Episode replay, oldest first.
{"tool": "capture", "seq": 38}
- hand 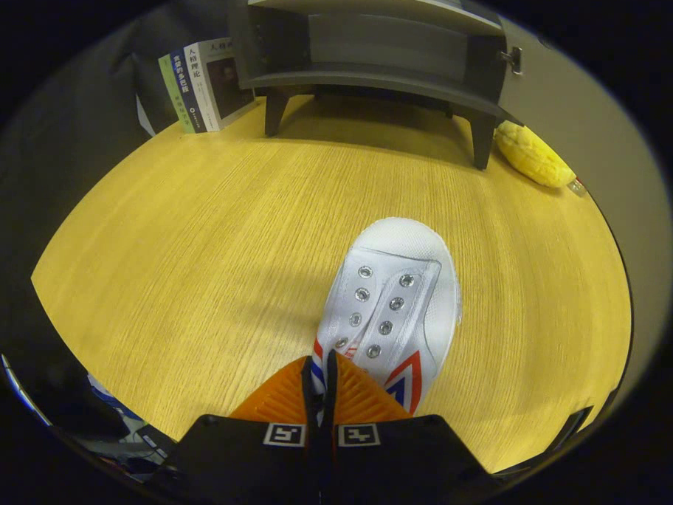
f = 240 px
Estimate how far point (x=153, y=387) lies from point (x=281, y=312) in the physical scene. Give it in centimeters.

15.0 centimetres.

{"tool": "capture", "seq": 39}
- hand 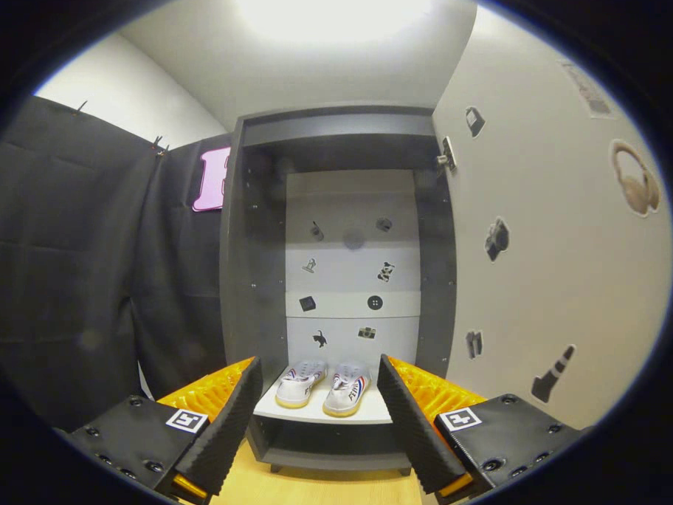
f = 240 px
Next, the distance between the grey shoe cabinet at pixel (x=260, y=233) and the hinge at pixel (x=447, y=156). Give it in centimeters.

37.1 centimetres.

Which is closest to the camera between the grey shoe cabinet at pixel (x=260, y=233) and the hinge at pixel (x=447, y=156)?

The hinge.

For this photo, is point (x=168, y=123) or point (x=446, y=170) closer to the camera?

Point (x=446, y=170).

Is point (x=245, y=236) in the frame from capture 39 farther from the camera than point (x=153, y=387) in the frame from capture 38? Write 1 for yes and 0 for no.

1

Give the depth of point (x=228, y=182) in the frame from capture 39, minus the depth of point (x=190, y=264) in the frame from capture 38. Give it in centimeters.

14.9 centimetres.

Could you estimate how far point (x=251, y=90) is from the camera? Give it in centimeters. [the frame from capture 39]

169.4 centimetres.

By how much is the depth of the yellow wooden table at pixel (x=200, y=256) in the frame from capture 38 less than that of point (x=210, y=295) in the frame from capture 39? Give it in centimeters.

50.9 centimetres.

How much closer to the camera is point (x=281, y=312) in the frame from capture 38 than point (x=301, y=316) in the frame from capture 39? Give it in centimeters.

41.8 centimetres.

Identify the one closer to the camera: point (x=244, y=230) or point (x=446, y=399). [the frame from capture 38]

Point (x=446, y=399).

